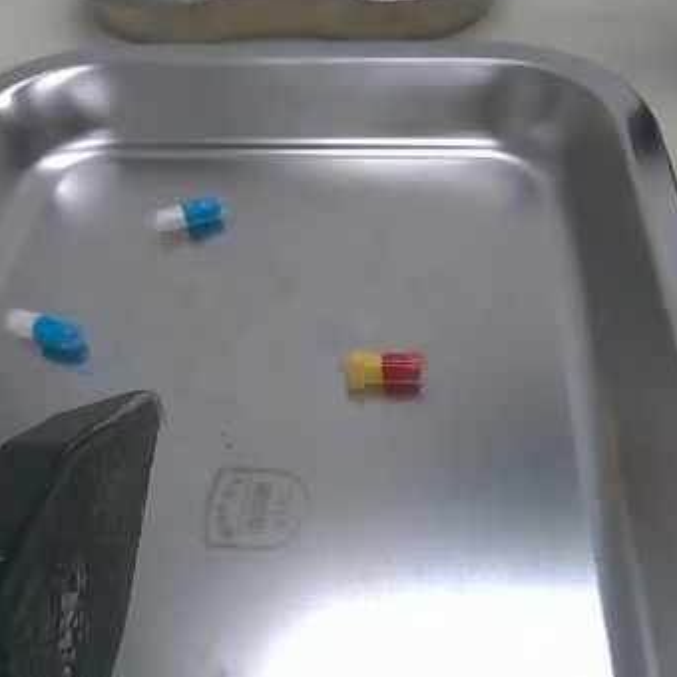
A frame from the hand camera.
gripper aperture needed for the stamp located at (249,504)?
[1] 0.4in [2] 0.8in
2
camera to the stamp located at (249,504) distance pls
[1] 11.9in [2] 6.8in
2
